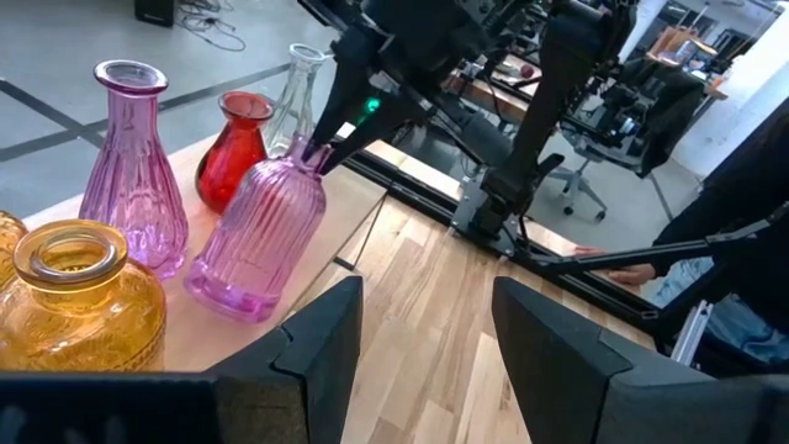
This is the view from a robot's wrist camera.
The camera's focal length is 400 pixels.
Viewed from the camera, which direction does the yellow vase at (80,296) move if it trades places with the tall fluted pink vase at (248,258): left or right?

Right

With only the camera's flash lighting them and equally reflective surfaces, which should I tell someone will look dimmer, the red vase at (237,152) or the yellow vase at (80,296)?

The red vase

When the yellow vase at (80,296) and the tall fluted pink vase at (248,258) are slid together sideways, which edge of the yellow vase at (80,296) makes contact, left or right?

Right

